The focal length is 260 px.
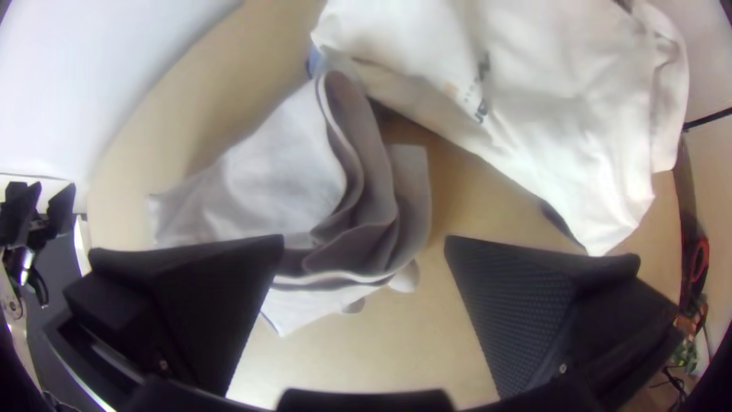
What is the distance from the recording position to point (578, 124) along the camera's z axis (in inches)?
4.73

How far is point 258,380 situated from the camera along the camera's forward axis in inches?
9.56

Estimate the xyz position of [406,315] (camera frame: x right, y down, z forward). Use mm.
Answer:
(36, 127, 212)

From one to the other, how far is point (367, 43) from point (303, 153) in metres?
0.087

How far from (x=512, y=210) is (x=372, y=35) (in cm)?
17.7

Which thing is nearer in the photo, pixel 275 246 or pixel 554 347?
pixel 554 347

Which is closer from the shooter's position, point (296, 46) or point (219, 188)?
point (219, 188)

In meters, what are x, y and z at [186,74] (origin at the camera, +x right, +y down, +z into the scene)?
(-0.276, -0.154, 0.310)

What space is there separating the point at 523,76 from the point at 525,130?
3.6cm

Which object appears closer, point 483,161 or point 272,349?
point 483,161

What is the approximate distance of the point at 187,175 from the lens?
28.9 cm

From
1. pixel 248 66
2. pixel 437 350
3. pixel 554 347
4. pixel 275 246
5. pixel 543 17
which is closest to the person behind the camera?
pixel 554 347

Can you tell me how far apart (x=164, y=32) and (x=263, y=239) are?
0.618 metres

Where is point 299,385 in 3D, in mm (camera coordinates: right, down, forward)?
(-80, 251, 230)

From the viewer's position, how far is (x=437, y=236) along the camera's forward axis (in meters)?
0.211

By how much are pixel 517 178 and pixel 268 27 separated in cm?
31.7

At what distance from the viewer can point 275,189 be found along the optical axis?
191 mm

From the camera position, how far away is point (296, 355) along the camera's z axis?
231 mm

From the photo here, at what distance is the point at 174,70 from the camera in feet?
1.058

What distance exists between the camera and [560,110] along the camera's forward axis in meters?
0.127

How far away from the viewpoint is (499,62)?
13.7cm

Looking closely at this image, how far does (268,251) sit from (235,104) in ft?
0.811

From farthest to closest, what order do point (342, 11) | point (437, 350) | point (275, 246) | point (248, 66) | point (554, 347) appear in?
point (248, 66)
point (437, 350)
point (342, 11)
point (275, 246)
point (554, 347)
